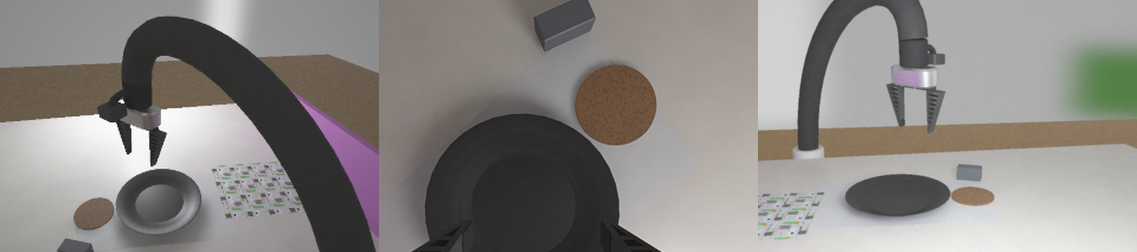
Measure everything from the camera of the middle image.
What planar move lines the claw up with the block, no forward motion (metres)? Tell me briefly. The offset is 0.031 m right and 0.170 m up.
What forward distance along the gripper's pointing direction separates the fingertips from the block (metres)? Tell me briefly. Estimated 0.144 m.
